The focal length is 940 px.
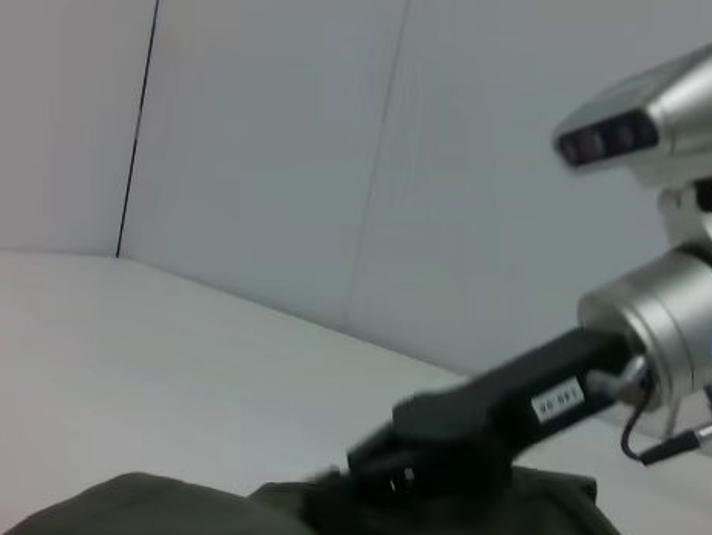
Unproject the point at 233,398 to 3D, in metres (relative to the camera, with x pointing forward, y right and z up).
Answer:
(0.712, -0.093, -0.100)

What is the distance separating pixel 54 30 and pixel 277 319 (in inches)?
17.50

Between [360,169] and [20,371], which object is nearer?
[20,371]

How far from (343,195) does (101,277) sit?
0.303 m

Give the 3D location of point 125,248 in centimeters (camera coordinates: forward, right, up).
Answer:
(130.1, -31.9, 2.7)

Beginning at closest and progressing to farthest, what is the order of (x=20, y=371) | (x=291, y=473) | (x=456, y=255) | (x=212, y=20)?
(x=291, y=473) → (x=20, y=371) → (x=456, y=255) → (x=212, y=20)

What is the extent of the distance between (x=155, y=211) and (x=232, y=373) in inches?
21.23

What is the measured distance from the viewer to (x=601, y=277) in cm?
92.6

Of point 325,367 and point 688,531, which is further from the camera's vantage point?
point 325,367

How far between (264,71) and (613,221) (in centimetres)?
48.3

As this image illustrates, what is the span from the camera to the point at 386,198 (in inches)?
42.23

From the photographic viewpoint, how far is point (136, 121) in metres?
1.281

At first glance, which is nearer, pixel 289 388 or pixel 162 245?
pixel 289 388

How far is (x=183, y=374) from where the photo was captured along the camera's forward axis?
0.748 m

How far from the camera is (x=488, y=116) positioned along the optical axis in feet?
3.285

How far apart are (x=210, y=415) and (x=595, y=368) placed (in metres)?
0.306

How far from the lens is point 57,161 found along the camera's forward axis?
1.195 metres

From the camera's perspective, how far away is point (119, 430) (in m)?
0.582

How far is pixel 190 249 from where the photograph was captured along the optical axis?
1.242 m

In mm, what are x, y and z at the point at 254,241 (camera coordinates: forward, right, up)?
(1183, -129, 32)

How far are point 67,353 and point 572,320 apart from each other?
0.485 metres

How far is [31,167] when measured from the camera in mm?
1165

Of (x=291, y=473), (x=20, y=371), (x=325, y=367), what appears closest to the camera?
(x=291, y=473)
